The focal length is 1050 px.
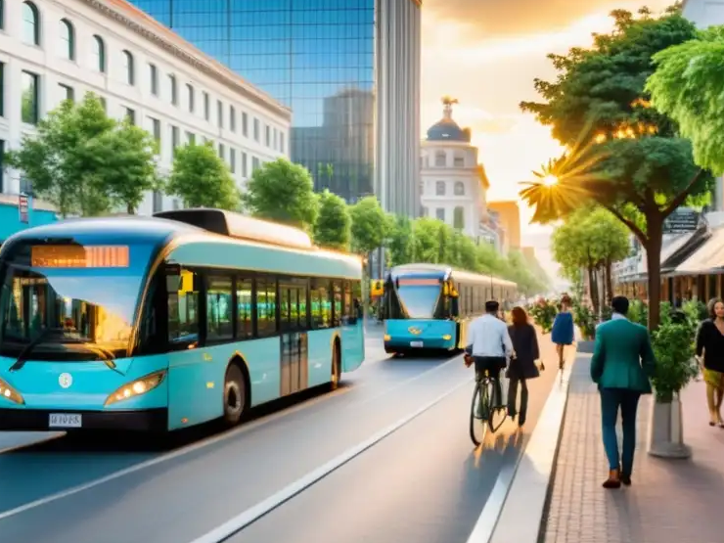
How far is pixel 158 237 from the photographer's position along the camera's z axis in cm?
1258

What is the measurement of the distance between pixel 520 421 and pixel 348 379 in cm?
972

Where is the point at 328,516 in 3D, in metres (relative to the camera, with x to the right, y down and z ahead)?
(-0.27, 1.99, 8.67)

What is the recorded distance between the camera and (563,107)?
83.5 ft

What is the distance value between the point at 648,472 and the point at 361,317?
13.3m

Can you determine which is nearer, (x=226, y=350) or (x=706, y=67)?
(x=706, y=67)

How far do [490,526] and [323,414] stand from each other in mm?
8400

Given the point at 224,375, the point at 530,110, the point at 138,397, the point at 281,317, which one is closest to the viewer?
the point at 138,397

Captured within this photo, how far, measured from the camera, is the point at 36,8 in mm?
45727

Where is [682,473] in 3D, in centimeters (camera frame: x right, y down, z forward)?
(318, 200, 1046)

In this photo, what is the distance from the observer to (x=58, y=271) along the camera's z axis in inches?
485

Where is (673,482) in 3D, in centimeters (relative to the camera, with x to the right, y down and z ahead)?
(292, 198, 989)

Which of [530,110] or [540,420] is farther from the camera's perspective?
[530,110]

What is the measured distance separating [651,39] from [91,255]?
16.7m

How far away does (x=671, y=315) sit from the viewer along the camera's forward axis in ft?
47.3

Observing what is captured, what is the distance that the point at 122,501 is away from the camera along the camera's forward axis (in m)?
9.35

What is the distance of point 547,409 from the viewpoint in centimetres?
1638

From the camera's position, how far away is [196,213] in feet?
49.7

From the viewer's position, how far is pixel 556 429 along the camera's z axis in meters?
13.5

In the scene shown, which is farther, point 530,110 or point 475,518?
point 530,110

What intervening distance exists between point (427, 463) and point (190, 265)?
399 cm

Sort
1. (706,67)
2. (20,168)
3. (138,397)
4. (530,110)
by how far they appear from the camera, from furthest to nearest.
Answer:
(20,168)
(530,110)
(138,397)
(706,67)

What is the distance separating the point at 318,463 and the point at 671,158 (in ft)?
51.5
